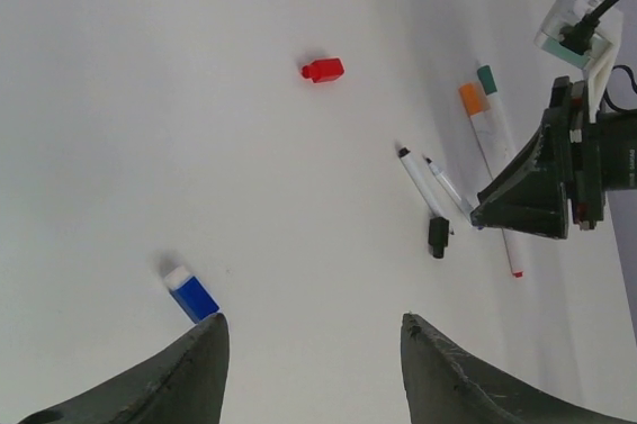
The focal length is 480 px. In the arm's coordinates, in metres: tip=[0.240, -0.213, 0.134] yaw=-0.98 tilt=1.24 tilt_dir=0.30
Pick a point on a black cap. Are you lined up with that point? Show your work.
Black cap: pixel (437, 223)
Going straight down, the gripper lands at: (157, 354)
Gap right in the picture ≈ 0.223 m
Gap up in the picture ≈ 0.117 m
Picture right, in the arm's axes = (cos(yaw), sin(yaw)) = (cos(-0.98), sin(-0.98)) = (0.557, -0.830)
Picture up, in the arm's axes = (-sin(yaw), cos(yaw)) = (0.830, 0.557)
Move = gap right * picture right + gap up * picture up = 0.223 * (0.557, -0.830) + 0.117 * (0.830, 0.557) = (0.221, -0.120) m
New position = tip + move = (0.240, -0.213) + (0.221, -0.120) = (0.461, -0.333) m
Length of the move = sqrt(0.221^2 + (-0.120)^2) = 0.251 m
Lined up (within 0.02 m)? 0.251 >= 0.02, so no
